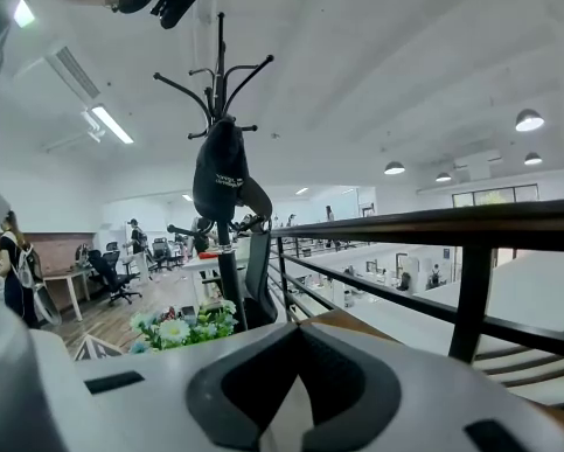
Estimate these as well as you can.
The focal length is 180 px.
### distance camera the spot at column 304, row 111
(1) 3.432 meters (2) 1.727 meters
(1) 3.432 meters

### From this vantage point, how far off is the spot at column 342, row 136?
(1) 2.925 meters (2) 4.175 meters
(2) 4.175 meters

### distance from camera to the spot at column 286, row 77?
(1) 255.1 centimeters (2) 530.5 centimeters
(1) 255.1 centimeters

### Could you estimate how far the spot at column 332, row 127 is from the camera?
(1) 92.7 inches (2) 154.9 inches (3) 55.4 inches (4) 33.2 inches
(2) 154.9 inches

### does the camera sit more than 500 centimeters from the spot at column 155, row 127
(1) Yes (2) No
(2) No

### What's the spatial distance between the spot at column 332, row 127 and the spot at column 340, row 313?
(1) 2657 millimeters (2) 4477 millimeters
(2) 4477 millimeters

